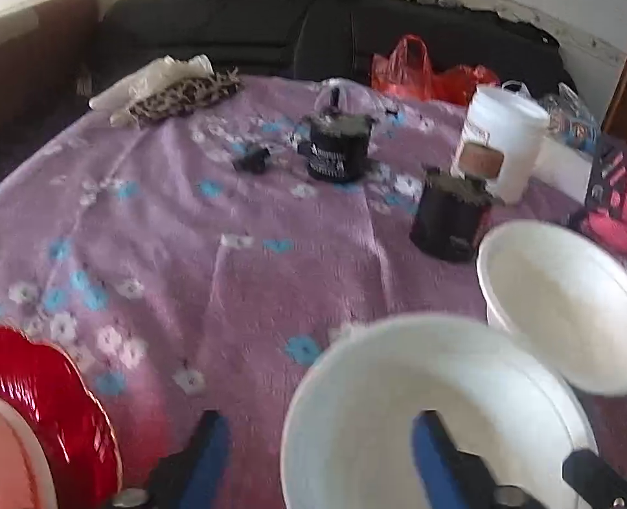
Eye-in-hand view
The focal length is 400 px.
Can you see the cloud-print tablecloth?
No.
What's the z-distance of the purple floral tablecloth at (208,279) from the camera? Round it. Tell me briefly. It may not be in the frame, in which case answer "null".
The depth is 0.27 m.
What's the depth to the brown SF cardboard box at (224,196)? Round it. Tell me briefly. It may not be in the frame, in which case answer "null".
null
